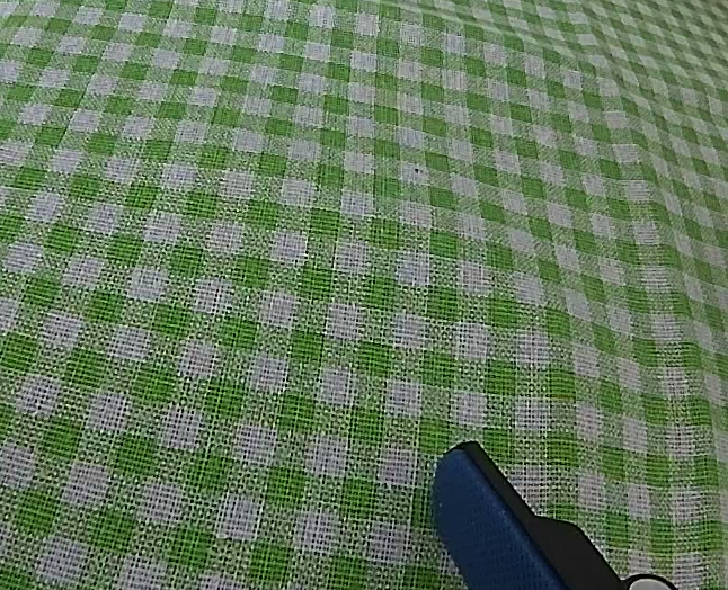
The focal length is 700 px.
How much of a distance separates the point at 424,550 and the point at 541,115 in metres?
0.131

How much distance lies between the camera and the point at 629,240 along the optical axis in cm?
17.9

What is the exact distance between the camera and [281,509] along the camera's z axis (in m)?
0.119

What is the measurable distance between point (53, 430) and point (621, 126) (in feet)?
0.601

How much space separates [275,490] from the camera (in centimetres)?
12.0

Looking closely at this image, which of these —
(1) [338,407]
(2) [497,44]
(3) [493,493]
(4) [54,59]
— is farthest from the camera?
(2) [497,44]

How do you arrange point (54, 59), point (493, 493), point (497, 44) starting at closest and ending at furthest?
point (493, 493)
point (54, 59)
point (497, 44)

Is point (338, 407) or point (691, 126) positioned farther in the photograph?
point (691, 126)

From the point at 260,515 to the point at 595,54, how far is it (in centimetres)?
19.2

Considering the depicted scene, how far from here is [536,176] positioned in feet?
0.601

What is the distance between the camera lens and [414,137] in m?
0.180

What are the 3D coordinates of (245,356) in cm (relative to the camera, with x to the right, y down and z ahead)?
(-2.3, 1.2, 13.4)

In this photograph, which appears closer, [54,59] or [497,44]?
[54,59]

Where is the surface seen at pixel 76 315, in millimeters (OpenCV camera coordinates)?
(-57, 4, 129)

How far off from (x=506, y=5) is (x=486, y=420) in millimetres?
157

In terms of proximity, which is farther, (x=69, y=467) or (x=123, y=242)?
(x=123, y=242)

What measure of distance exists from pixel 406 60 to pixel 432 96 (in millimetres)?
16

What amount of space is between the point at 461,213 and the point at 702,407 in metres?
0.078

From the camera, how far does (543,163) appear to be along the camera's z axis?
18.7 cm

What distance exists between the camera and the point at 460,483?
11.4 cm

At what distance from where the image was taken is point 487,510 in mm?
103

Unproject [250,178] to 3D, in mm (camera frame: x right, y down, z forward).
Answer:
(-26, -27, 159)

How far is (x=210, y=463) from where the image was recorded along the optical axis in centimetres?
12.0
